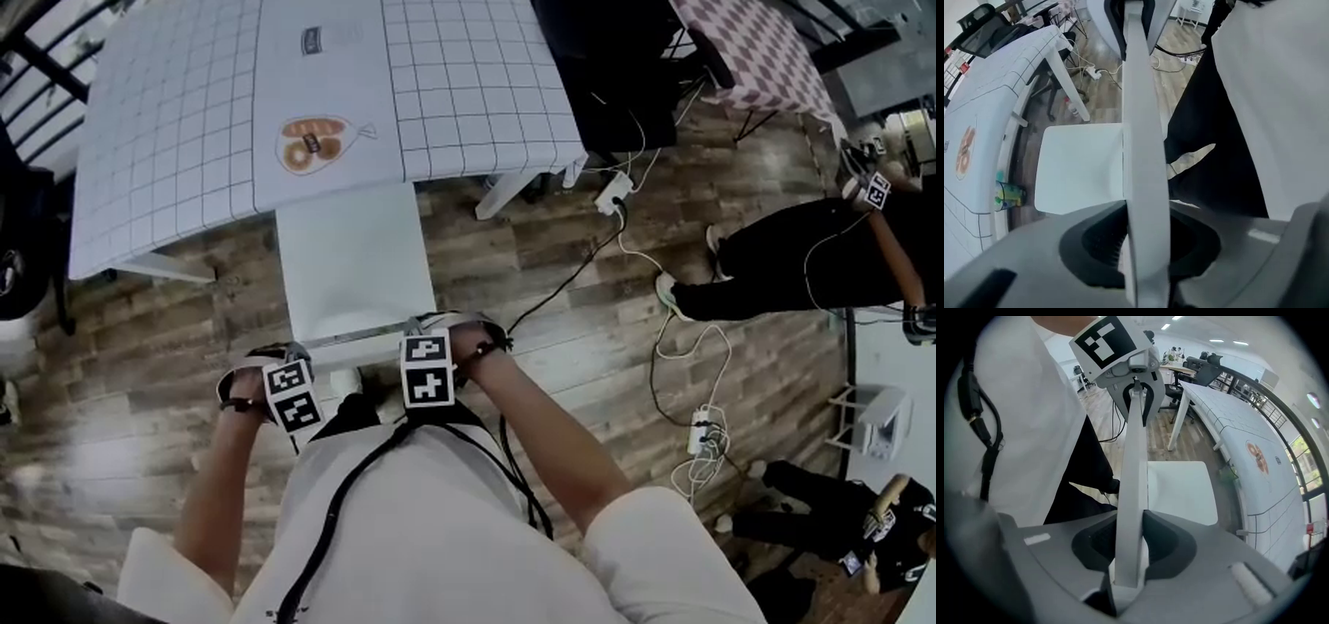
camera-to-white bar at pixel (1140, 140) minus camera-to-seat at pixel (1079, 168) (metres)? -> -0.359 meters
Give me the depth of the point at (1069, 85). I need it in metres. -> 0.597 meters
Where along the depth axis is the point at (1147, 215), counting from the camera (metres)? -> 0.065 meters
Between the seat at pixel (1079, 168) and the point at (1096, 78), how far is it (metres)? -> 1.153 meters
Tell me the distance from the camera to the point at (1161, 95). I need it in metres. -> 1.122 meters
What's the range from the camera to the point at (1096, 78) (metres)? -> 1.120 meters
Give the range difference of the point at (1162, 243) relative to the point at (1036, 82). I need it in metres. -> -0.965 meters
